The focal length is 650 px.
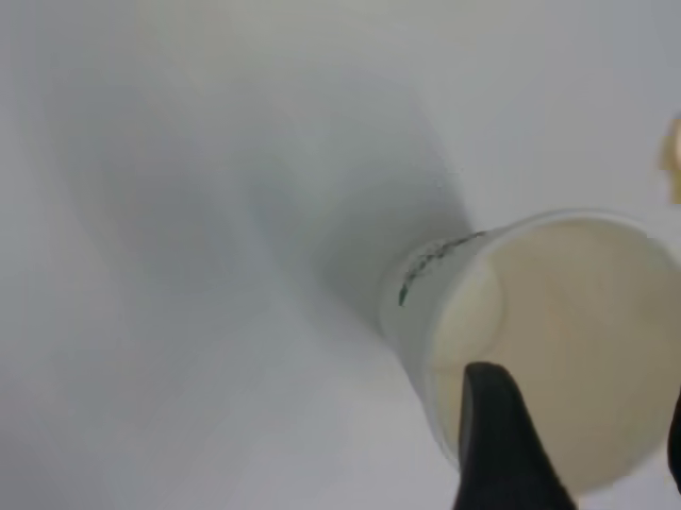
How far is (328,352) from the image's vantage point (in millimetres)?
320

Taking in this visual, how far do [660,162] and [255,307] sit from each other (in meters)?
0.224

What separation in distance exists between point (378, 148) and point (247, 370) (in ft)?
0.407

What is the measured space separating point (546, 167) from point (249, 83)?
15.3 centimetres

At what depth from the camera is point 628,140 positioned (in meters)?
0.341

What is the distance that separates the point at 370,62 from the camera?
306 millimetres

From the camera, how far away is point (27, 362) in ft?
0.959

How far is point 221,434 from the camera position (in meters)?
0.313

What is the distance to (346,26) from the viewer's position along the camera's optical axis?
0.302m

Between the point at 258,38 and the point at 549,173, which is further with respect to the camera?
the point at 549,173

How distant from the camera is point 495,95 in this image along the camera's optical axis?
0.322 meters

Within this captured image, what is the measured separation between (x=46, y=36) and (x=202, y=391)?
6.69 inches

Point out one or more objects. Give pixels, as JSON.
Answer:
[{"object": "cup", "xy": [532, 340]}]

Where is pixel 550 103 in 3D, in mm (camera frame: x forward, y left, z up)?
(329, -102, 80)

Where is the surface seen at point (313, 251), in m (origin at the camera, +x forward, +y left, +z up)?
(0.312, 0.017, 0.006)

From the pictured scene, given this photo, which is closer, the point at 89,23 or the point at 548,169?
the point at 89,23

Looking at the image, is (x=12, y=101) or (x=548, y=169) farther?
(x=548, y=169)

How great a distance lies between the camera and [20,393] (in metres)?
0.293
